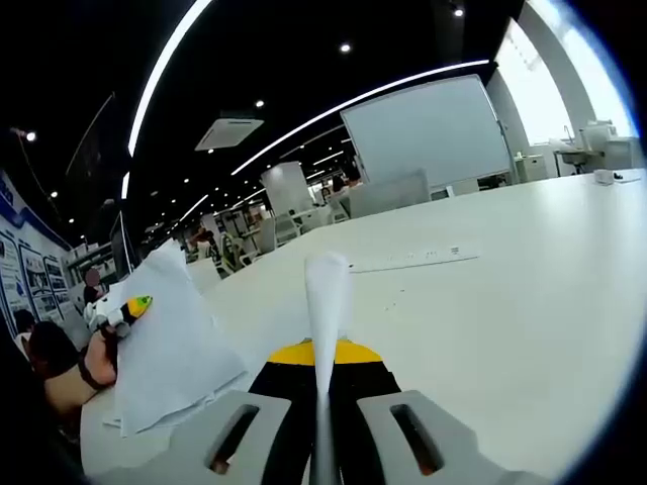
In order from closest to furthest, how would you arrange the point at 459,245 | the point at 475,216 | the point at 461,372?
the point at 461,372, the point at 459,245, the point at 475,216

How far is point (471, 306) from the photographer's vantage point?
173mm

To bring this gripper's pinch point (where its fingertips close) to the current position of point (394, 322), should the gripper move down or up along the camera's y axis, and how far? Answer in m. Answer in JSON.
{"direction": "down", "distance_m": 0.027}

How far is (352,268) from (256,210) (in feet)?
16.856

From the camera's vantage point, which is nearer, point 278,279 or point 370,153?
point 278,279

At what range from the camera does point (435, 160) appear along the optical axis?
38.37 inches

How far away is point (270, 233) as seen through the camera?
7.462 feet

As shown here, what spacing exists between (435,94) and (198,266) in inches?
90.24

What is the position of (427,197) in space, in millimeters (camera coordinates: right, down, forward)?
(466, -217, 867)

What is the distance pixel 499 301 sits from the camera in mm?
155

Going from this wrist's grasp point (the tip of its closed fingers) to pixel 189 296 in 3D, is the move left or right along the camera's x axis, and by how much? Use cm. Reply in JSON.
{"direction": "left", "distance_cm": 21.3}

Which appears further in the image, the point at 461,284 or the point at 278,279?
the point at 278,279

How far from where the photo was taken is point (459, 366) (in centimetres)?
11.8

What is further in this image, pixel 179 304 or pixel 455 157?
pixel 455 157

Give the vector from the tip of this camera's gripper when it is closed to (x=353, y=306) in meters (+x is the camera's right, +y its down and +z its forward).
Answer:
(0.027, 0.025, 0.144)

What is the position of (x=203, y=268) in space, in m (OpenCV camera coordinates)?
(-1.148, 0.218, 1.798)

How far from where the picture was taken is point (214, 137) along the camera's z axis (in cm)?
277.8

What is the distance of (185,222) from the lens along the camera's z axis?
15.755ft

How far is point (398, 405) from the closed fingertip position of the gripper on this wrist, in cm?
7.1

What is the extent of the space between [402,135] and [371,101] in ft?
0.887

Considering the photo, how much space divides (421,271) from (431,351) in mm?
163

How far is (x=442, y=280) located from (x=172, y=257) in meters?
0.414

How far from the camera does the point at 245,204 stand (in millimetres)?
5044

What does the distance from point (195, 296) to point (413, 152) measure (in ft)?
3.801

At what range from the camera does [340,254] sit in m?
0.530

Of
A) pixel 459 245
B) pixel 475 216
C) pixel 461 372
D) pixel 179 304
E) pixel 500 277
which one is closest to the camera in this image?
pixel 461 372

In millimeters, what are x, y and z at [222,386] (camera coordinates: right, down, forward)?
(-110, 154, 176)
